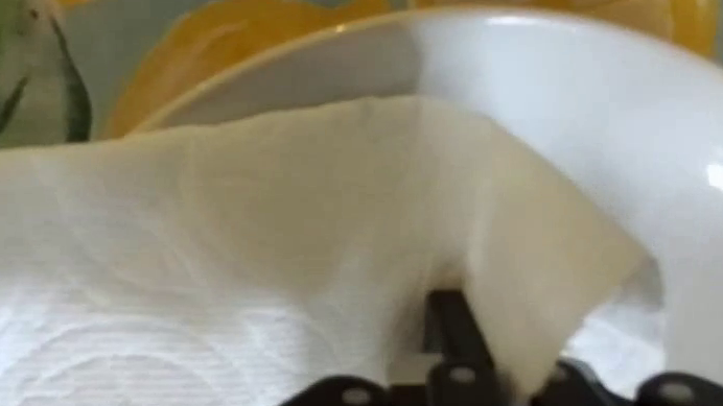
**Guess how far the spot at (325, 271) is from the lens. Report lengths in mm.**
~158 millimetres

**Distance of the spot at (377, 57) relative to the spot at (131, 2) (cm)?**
~5.3 centimetres

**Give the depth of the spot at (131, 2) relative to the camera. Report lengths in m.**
~0.162 metres

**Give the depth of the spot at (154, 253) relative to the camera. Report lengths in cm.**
~15.2 centimetres

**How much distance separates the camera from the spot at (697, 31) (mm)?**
~189 millimetres

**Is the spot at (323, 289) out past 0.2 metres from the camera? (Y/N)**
N

